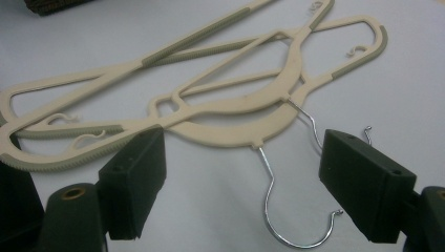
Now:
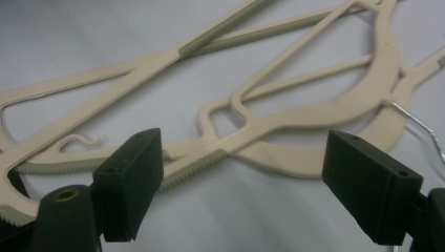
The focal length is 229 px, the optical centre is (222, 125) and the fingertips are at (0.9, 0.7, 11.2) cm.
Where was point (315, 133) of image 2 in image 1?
[229, 118]
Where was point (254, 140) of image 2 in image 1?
[182, 120]
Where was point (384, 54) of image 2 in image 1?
[290, 67]
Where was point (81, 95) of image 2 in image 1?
[68, 88]
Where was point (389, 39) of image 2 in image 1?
[297, 57]
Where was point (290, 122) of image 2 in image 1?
[210, 109]
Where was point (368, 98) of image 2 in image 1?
[270, 95]
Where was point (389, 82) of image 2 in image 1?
[289, 86]
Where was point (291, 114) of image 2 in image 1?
[211, 104]
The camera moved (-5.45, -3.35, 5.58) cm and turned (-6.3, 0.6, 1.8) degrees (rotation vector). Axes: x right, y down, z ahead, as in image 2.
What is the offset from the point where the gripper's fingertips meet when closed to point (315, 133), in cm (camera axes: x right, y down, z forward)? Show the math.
Match in image 1: (229, 118)
Lens distortion: small
Corrected for the turn = (229, 118) rotated by (6.3, -0.6, -1.8) degrees = (226, 92)
Shift in x = 226 - 315 = -89 px
Pixels from centre = 226 - 222 = 4 px
Depth = (focal length · move right - pixels from centre · move ahead) / shift = (229 · (-5.45) - 4 · 5.58) / (-89) = (-1248.05 - 22.32) / (-89) = -1270.37 / (-89) = 14.3 cm
Right of the camera = (x - centre x) · depth / focal length = (315 - 222) · 14.3 / 229 = 5.8 cm
Down from the camera = (y - centre y) · depth / focal length = (133 - 125) · 14.3 / 229 = 0.5 cm
From the fingertips = (right, down, depth) - fingertips = (5.8, 0.5, 14.3) - (0.9, 0.7, 11.2) = (4.9, -0.2, 3.1) cm
Between the fingers? no
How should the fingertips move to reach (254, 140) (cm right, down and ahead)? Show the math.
Match in image 1: (182, 120)
Lens distortion: small
Corrected for the turn = (182, 120) rotated by (6.3, -0.6, -1.8) degrees = (179, 96)
Shift in x = 179 - 254 = -75 px
Pixels from centre = 179 - 222 = -43 px
Depth = (focal length · move right - pixels from centre · move ahead) / shift = (229 · (-5.45) - (-43) · 5.58) / (-75) = (-1248.05 - (-239.94)) / (-75) = -1008.11 / (-75) = 13.4 cm
Right of the camera = (x - centre x) · depth / focal length = (254 - 222) · 13.4 / 229 = 1.9 cm
Down from the camera = (y - centre y) · depth / focal length = (140 - 125) · 13.4 / 229 = 0.9 cm
From the fingertips = (right, down, depth) - fingertips = (1.9, 0.9, 13.4) - (0.9, 0.7, 11.2) = (1.0, 0.2, 2.2) cm
Between the fingers? no
